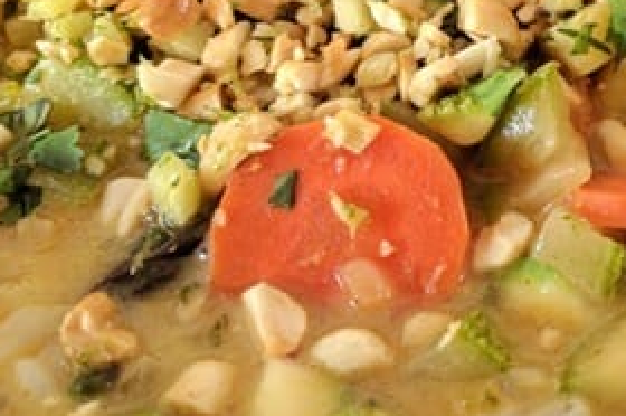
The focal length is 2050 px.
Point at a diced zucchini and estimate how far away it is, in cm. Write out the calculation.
Pixel: (537, 144)
Edges: (528, 211), (546, 63)
Size in pixels = sqrt((546 - 528)^2 + (211 - 63)^2) = 149 px
True size: about 2.0 cm
Distance = focal length * true size / size in pixels = 2050 * 2.0 / 149 = 27.5 cm
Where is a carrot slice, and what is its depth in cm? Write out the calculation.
Pixel: (343, 215)
Edges: (211, 224), (463, 209)
Size in pixels = sqrt((463 - 211)^2 + (224 - 209)^2) = 252 px
True size: about 3.3 cm
Distance = focal length * true size / size in pixels = 2050 * 3.3 / 252 = 26.8 cm
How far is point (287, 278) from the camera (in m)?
0.268
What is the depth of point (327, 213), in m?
0.269
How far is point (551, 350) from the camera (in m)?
0.263
